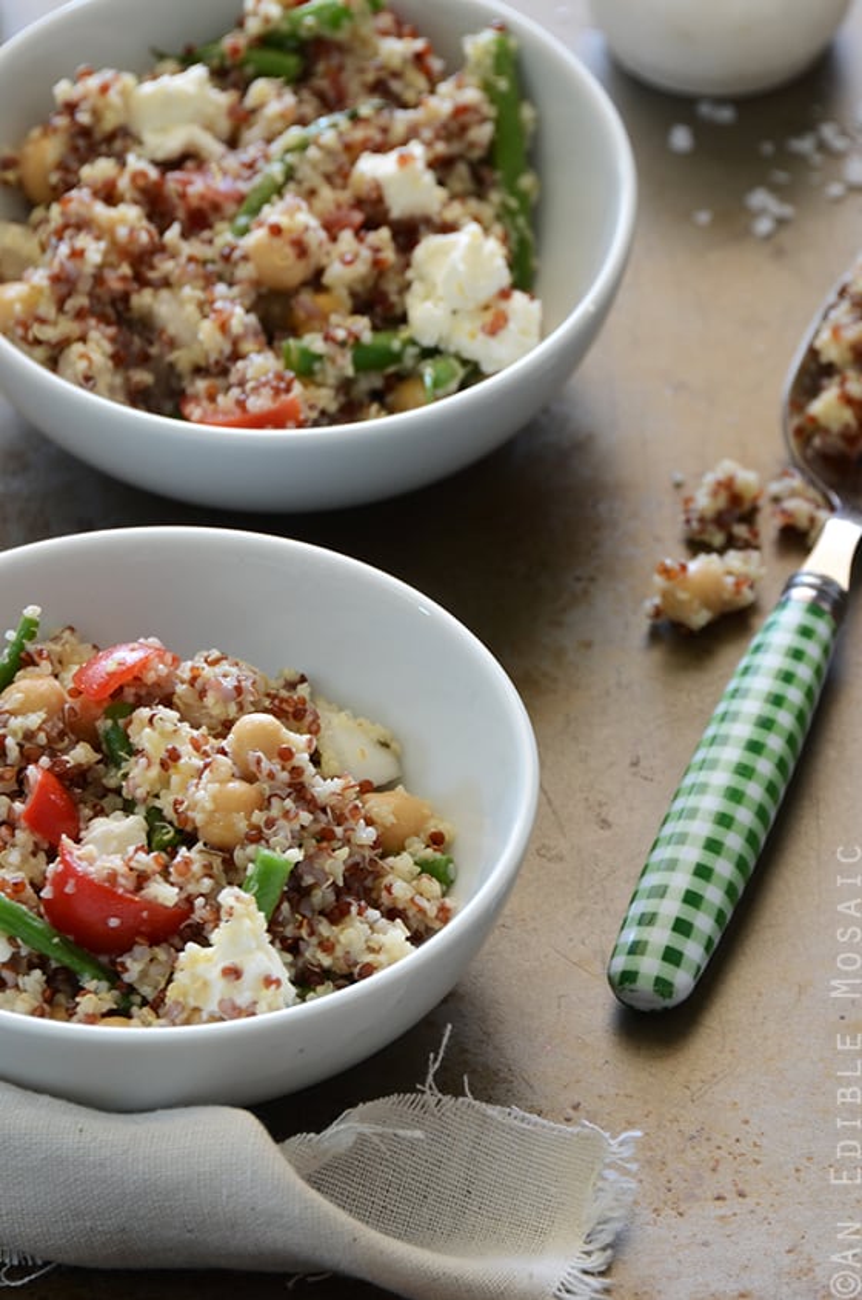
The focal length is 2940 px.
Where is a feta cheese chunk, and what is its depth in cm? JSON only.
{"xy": [470, 300], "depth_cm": 60.8}
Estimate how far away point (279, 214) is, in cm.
61.0
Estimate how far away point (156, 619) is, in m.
0.56
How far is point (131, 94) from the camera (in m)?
0.63
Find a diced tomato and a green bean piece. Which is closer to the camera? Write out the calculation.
Diced tomato: pixel (103, 910), depth ≈ 50.1 cm
Green bean piece: pixel (508, 148), depth ≈ 65.0 cm
Comparison: 50.1 < 65.0
Answer: diced tomato
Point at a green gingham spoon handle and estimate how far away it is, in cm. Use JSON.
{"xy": [725, 805], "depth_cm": 54.9}
